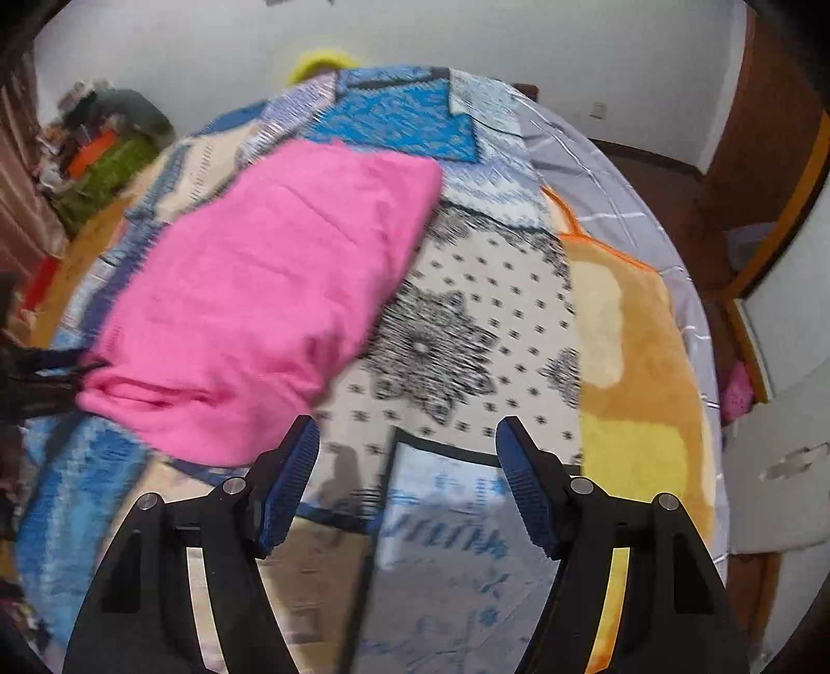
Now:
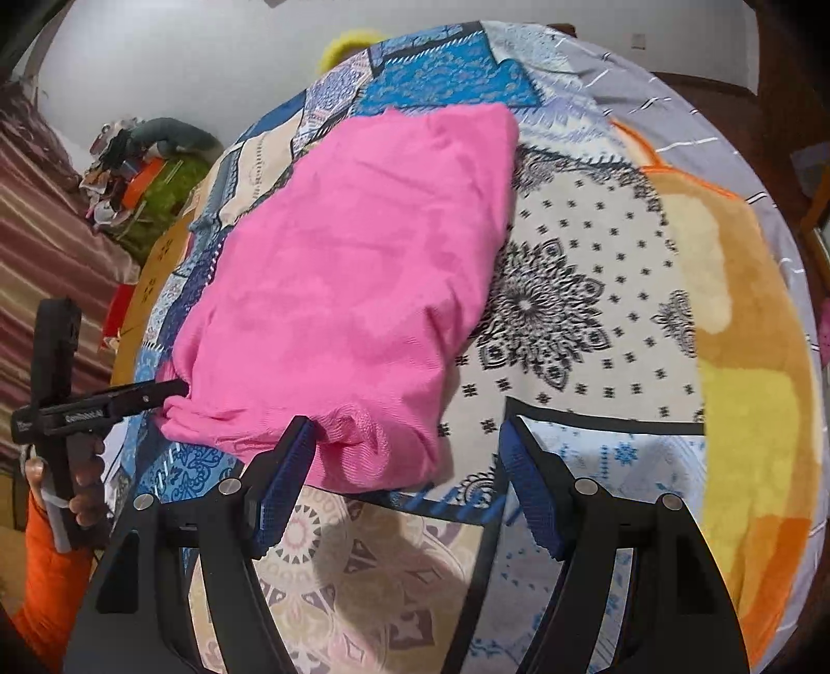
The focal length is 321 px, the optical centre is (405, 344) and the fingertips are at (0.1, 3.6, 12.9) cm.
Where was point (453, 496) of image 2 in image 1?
[340, 506]
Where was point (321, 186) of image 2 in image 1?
[249, 203]
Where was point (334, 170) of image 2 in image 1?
[264, 190]
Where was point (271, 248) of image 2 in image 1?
[193, 252]
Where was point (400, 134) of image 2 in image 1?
[335, 168]
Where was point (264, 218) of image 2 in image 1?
[194, 221]
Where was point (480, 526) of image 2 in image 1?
[364, 535]
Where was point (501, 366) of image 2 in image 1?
[388, 398]
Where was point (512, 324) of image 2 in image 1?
[404, 362]
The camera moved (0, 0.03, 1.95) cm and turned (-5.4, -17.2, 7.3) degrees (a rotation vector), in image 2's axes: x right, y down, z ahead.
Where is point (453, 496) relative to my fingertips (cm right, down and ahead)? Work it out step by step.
In image 1: (340, 506)
Lens distortion: too large to triangulate
Estimated depth ≈ 11.9 cm
Right of the camera ≈ 2.0 cm
Down from the camera ≈ 6.2 cm
Offset = (right, down, depth) − fingertips = (2.0, 6.2, 11.9) − (0.1, 3.6, 12.9) = (1.9, 2.6, -1.0) cm
Is that point where the fingertips would close? no
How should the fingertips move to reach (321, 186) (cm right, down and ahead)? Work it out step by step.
In image 1: (249, 203)
Lens distortion: too large to triangulate
Estimated depth ≈ 22.9 cm
Right of the camera ≈ -6.7 cm
Down from the camera ≈ -12.6 cm
Offset = (right, down, depth) − fingertips = (-6.7, -12.6, 22.9) − (0.1, 3.6, 12.9) = (-6.8, -16.2, 10.0) cm
Is that point where the fingertips would close? no
